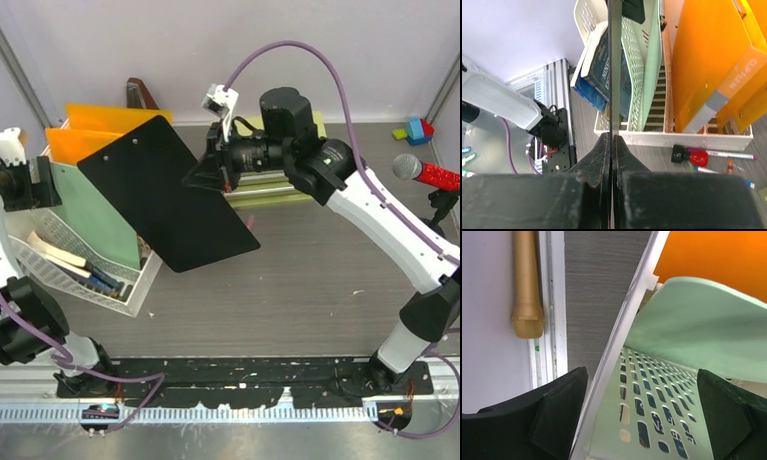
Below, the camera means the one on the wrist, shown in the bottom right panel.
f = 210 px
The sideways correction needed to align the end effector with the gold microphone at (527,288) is 18.2 cm left.
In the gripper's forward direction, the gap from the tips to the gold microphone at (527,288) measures 19.6 cm.
